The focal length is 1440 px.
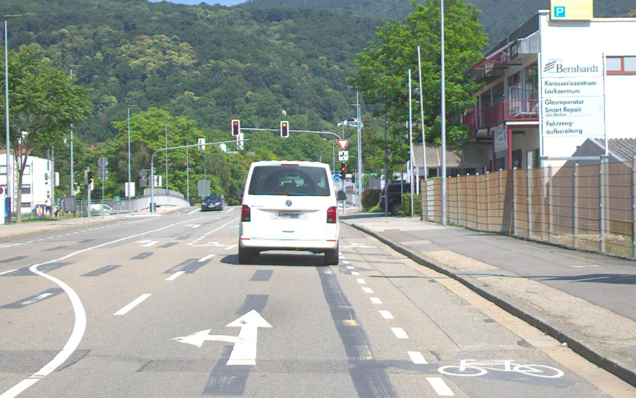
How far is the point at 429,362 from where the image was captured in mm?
13340

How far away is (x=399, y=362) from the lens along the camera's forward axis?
13381mm

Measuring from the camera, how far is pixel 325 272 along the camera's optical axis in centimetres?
2744

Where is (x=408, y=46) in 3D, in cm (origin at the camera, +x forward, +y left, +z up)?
(7192, -452, 756)

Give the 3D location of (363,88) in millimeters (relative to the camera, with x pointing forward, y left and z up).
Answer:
(73775, -2328, 5650)

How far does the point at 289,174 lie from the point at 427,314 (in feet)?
27.5

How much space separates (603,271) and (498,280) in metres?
1.86

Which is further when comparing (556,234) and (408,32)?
(408,32)

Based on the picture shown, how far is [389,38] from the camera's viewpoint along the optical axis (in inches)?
2856

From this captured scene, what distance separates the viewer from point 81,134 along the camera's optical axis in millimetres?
71622

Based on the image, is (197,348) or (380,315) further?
(380,315)

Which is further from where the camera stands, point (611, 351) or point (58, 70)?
point (58, 70)

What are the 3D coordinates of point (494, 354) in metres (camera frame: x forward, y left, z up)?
(14.09, -1.73, -1.51)

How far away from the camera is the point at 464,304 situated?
65.0 feet

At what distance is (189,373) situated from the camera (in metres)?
12.5

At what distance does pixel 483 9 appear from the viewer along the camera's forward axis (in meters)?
73.9

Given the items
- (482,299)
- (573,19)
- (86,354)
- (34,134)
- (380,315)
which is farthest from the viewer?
(34,134)

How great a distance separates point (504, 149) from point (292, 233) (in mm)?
54621

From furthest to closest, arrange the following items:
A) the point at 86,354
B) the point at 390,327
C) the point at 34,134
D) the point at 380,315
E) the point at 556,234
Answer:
the point at 34,134
the point at 556,234
the point at 380,315
the point at 390,327
the point at 86,354

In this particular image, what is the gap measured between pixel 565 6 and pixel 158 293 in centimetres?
4581

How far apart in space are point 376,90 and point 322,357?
198ft

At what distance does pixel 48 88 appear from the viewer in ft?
231

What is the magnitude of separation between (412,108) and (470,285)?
53.1m
